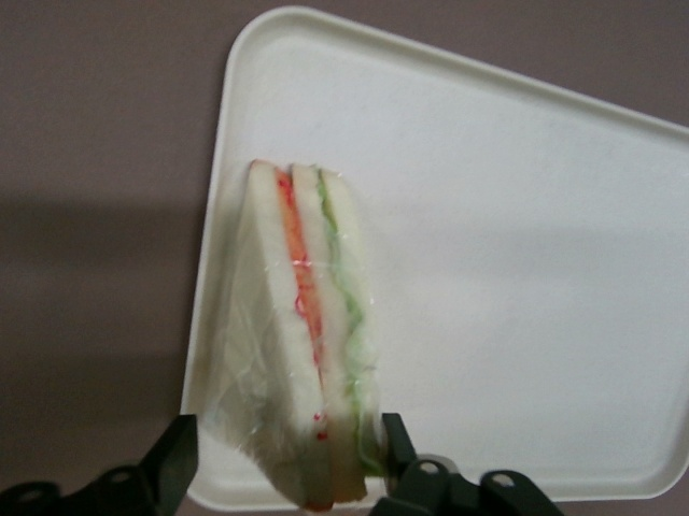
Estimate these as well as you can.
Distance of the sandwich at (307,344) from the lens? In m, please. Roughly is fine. 0.15
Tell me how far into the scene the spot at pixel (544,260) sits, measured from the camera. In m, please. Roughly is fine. 0.27
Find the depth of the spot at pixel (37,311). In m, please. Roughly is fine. 0.20
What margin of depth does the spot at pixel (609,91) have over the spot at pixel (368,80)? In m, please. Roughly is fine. 0.04
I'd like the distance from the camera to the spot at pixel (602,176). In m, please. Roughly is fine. 0.27
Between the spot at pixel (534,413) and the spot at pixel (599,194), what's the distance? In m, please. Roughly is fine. 0.16
